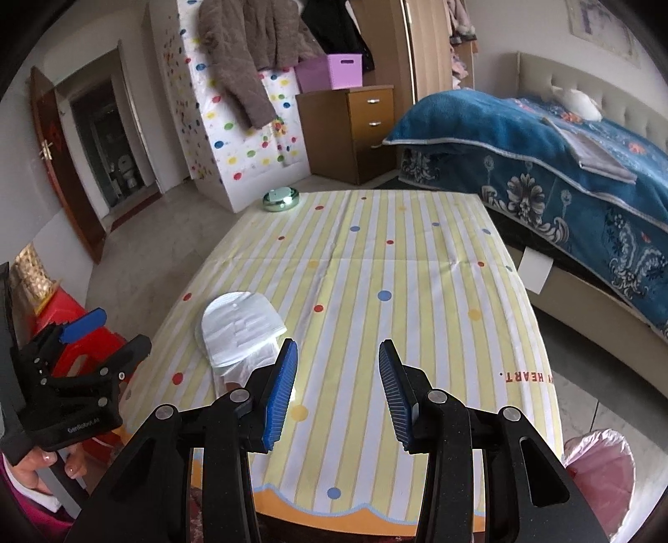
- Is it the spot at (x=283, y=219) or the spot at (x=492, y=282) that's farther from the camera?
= spot at (x=283, y=219)
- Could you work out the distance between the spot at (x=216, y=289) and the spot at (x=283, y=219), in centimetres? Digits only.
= 16.8
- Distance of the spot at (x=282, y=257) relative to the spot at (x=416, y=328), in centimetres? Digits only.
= 19.8
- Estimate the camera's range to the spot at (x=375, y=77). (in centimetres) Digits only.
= 119.5
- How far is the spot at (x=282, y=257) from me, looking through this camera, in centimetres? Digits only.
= 33.8
